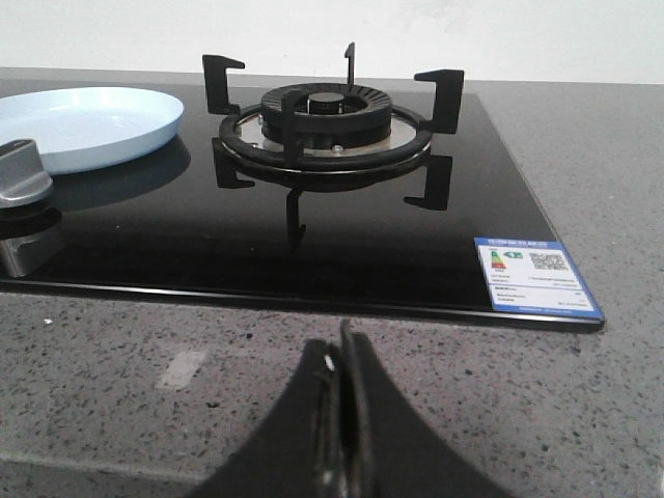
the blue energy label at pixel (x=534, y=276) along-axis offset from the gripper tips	13.2 centimeters
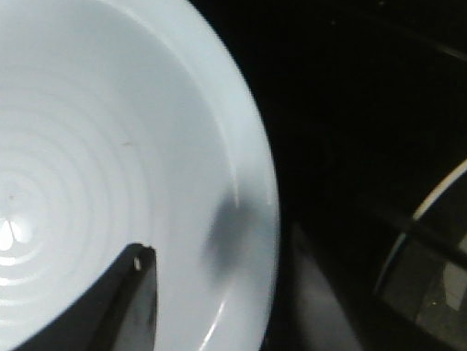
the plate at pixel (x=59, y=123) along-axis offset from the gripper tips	4.1 centimeters
